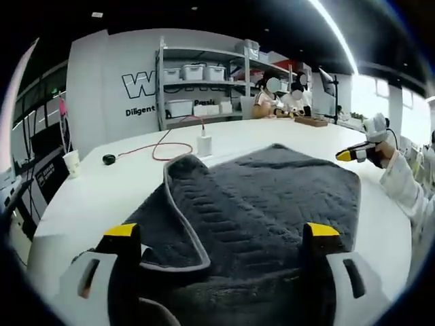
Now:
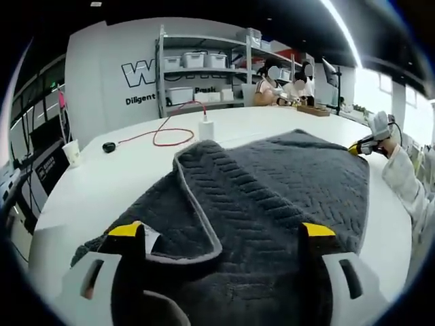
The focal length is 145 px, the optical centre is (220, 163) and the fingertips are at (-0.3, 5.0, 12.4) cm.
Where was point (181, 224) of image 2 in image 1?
[171, 240]
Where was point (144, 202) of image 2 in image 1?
[136, 218]
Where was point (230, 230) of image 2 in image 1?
[218, 244]
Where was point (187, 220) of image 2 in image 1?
[177, 236]
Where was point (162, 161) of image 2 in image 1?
[158, 177]
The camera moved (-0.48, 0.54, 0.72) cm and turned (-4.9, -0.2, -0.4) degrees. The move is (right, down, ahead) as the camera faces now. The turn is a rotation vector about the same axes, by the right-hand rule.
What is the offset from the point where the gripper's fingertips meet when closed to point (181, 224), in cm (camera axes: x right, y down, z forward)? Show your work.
Same point in image 1: (171, 240)
Lens distortion: too large to triangulate
Depth by eye ≈ 15.4 cm
Right of the camera ≈ -4.7 cm
Down from the camera ≈ 7.2 cm
Offset = (right, down, depth) − fingertips = (-4.7, 7.2, 15.4) − (-0.3, 5.0, 12.4) = (-4.4, 2.2, 3.0) cm
Would the fingertips close on that exact spot? no
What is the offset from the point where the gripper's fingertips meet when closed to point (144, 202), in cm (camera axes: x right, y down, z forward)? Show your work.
Same point in image 1: (136, 218)
Lens distortion: too large to triangulate
Depth by eye ≈ 16.9 cm
Right of the camera ≈ -10.2 cm
Down from the camera ≈ 5.3 cm
Offset = (right, down, depth) − fingertips = (-10.2, 5.3, 16.9) − (-0.3, 5.0, 12.4) = (-9.9, 0.3, 4.5) cm
Would the fingertips close on that exact spot? no
